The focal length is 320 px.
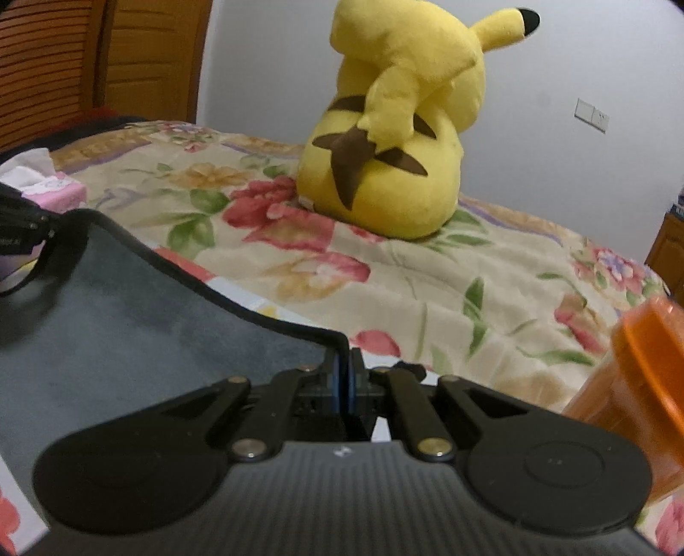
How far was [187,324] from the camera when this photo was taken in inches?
6.95

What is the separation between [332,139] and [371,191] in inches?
3.38

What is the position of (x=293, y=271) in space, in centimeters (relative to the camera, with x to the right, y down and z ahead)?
(-5.0, -0.9, 31.1)

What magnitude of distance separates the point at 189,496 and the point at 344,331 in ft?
0.74

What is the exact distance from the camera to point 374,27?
0.911ft

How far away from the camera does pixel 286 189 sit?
0.49m

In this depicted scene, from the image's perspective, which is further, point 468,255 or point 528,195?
point 528,195

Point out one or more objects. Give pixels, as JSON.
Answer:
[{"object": "orange plastic container", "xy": [641, 377]}]

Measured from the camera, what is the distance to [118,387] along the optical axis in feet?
0.44

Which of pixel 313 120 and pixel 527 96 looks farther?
pixel 313 120

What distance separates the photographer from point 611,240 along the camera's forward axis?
3.560ft

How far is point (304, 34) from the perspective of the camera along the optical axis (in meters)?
1.15

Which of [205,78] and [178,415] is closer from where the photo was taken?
[178,415]

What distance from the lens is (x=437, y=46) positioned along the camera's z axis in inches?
10.61

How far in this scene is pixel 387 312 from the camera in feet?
0.94

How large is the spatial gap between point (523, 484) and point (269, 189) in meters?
0.50

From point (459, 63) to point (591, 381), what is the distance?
348 millimetres

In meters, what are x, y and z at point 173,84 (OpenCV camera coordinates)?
(-0.895, -1.036, 1.251)
